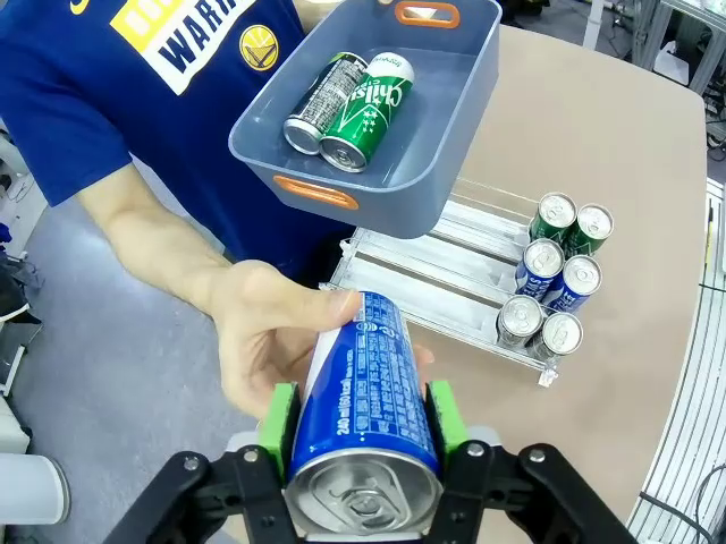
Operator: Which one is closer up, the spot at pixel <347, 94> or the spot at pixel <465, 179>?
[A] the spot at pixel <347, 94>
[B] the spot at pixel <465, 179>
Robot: A
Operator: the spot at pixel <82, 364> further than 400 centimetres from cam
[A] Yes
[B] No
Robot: B
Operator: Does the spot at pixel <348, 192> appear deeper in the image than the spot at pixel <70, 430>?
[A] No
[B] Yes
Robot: A
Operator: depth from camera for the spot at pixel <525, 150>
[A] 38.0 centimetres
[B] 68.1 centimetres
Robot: B
